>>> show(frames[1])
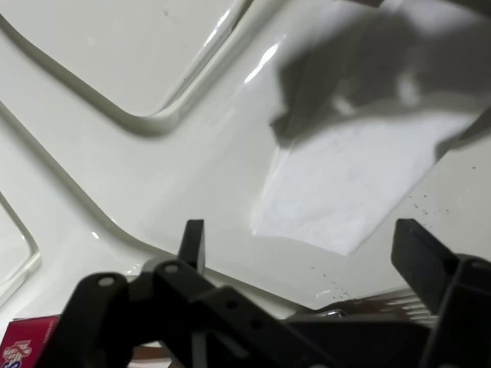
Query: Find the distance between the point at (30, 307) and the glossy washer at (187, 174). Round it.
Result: ~29 cm.
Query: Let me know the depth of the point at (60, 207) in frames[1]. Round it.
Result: ~28 cm.
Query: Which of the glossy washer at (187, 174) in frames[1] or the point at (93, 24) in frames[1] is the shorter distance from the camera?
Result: The point at (93, 24) in frames[1].
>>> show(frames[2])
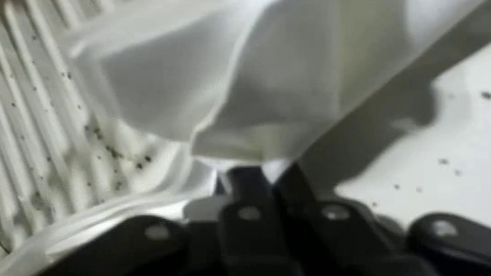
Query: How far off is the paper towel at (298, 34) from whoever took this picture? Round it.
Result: ~13 cm.
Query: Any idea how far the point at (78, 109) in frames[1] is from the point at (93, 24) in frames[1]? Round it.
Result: ~6 cm.
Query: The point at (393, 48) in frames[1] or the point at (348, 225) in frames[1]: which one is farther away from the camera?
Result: The point at (348, 225) in frames[1].
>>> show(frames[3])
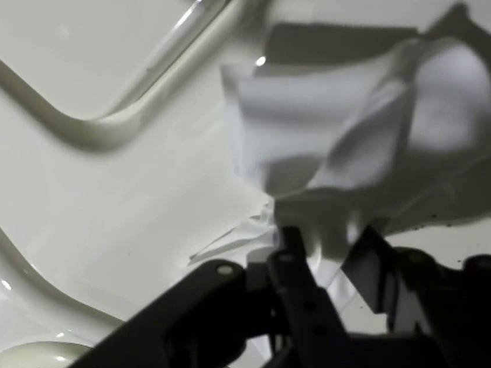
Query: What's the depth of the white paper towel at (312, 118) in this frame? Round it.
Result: ~13 cm.
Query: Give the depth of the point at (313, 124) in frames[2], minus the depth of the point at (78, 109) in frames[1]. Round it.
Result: -9 cm.
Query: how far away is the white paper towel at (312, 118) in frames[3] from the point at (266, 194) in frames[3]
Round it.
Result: ~4 cm.
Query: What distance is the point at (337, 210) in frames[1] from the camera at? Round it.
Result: ~25 cm.
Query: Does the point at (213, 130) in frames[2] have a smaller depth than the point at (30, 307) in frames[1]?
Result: Yes.
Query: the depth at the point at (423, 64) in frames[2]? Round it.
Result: ~15 cm.
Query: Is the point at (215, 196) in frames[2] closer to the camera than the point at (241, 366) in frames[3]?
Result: Yes.
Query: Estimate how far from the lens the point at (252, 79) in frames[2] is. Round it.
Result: ~14 cm.
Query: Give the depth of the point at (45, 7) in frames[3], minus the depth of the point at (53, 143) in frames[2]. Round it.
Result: -7 cm.
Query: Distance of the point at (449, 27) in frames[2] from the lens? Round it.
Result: ~14 cm.
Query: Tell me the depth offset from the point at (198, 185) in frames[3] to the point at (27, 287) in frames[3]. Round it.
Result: ~6 cm.
